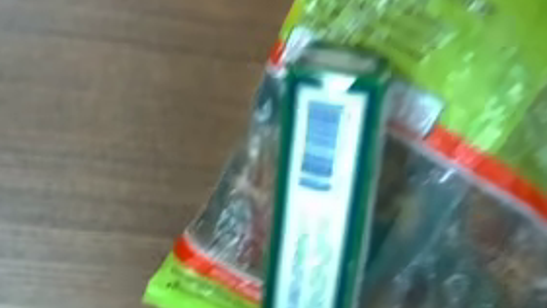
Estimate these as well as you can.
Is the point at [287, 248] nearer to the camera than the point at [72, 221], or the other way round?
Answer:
Between the point at [72, 221] and the point at [287, 248], the one closer to the camera is the point at [287, 248].
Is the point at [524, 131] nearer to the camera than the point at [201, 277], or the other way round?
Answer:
Between the point at [201, 277] and the point at [524, 131], the one closer to the camera is the point at [524, 131].
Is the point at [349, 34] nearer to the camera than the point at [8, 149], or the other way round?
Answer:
Between the point at [8, 149] and the point at [349, 34], the one closer to the camera is the point at [349, 34].
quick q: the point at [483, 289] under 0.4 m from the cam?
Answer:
yes
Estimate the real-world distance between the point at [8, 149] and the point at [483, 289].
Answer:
The point at [483, 289] lies at a distance from the point at [8, 149] of about 0.166 m.
